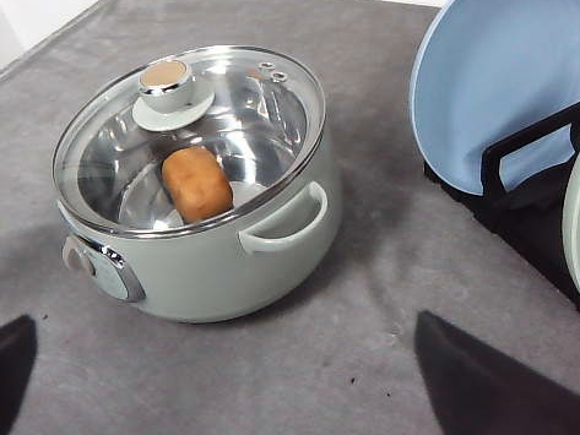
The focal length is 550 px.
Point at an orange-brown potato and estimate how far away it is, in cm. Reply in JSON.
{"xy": [195, 180], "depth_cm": 48.5}
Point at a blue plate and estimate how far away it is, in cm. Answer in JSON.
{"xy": [514, 52], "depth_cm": 47.9}
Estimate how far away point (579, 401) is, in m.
0.086
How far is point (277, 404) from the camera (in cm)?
42.5
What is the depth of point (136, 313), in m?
0.521
